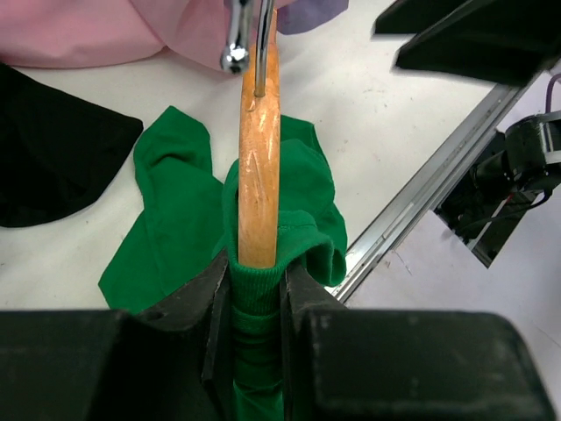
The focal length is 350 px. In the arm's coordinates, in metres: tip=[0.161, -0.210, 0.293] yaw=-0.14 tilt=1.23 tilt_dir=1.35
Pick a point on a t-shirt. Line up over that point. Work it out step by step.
T-shirt: pixel (175, 210)
Spot straight below the gripper: (261, 252)
Error right in the image ≈ -0.058 m
Error up in the image ≈ 0.106 m
Image right, in the arm's axes = (cos(yaw), sin(yaw)) = (cos(-0.14), sin(-0.14)) = (0.990, -0.140)
Image up, in the arm's axes = (-sin(yaw), cos(yaw)) = (0.140, 0.990)
Move = error right · image right + error up · image up = -0.058 · (0.990, -0.140) + 0.106 · (0.140, 0.990) = (-0.043, 0.113) m
New position = tip + move = (0.161, -0.210) + (-0.043, 0.113) = (0.118, -0.097) m
Length of the move = √((-0.043)² + 0.113²) = 0.121 m
Lined up before the move (within 0.02 m)? 0.121 ≥ 0.02, so no
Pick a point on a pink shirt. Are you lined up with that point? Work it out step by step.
Pink shirt: pixel (131, 31)
Spot straight below the gripper: (261, 252)
Error right in the image ≈ -0.135 m
Error up in the image ≈ 0.335 m
Image right, in the arm's axes = (cos(yaw), sin(yaw)) = (cos(-0.14), sin(-0.14)) = (0.990, -0.140)
Image up, in the arm's axes = (-sin(yaw), cos(yaw)) = (0.140, 0.990)
Move = error right · image right + error up · image up = -0.135 · (0.990, -0.140) + 0.335 · (0.140, 0.990) = (-0.087, 0.351) m
New position = tip + move = (0.161, -0.210) + (-0.087, 0.351) = (0.074, 0.141) m
Length of the move = √((-0.087)² + 0.351²) = 0.362 m
Lined up (within 0.02 m)? 0.362 ≥ 0.02, so no
